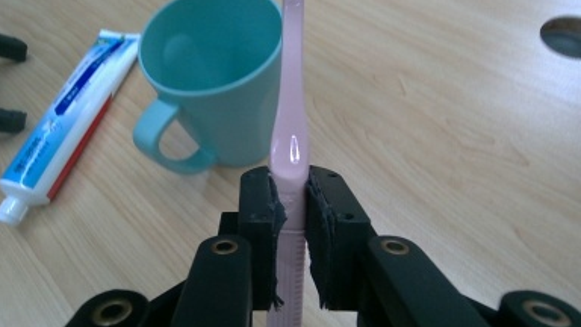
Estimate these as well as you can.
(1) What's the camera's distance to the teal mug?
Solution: 232 millimetres
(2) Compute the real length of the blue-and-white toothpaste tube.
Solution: 209 millimetres
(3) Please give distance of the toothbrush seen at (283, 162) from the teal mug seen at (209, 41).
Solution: 172 millimetres
